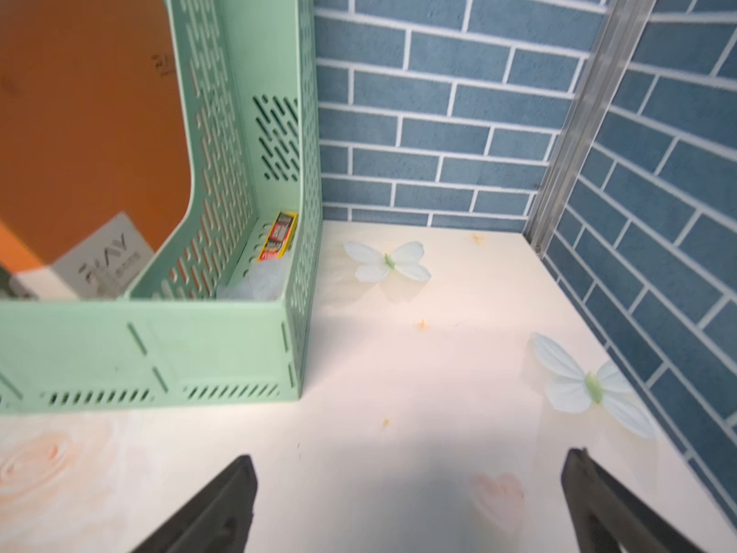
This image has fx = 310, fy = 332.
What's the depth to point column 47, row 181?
19.0 cm
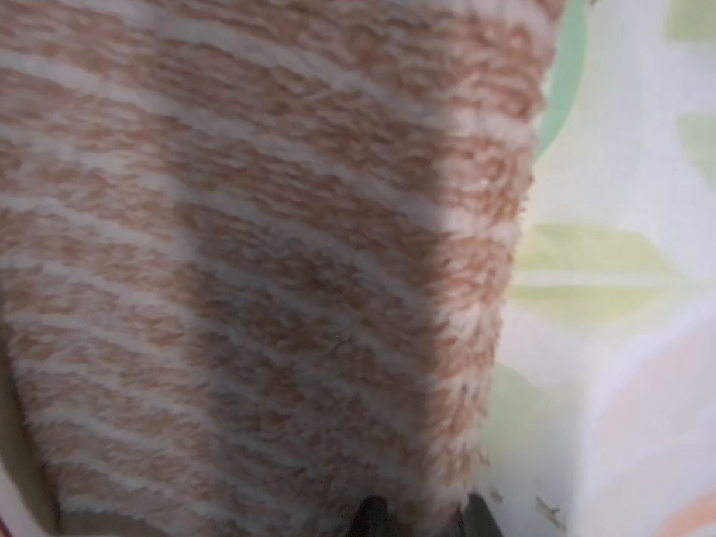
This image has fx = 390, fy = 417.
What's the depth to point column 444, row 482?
7.6 cm
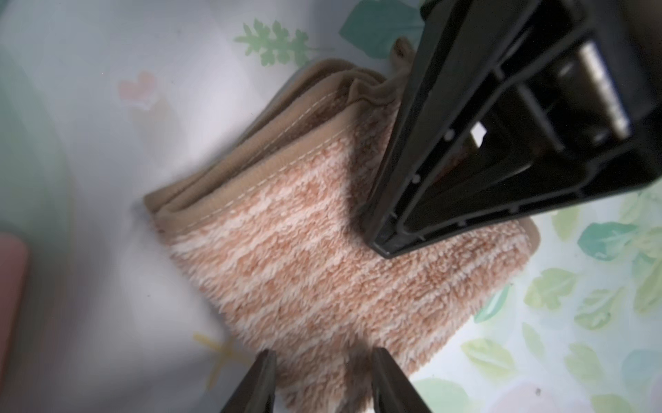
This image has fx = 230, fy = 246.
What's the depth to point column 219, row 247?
9.7 cm
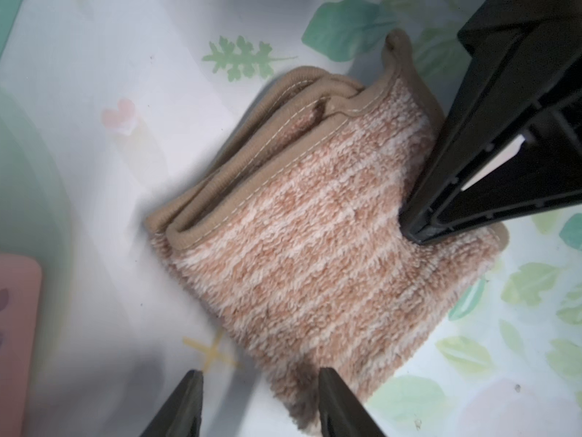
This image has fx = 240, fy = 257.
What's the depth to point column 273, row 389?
10.2 cm
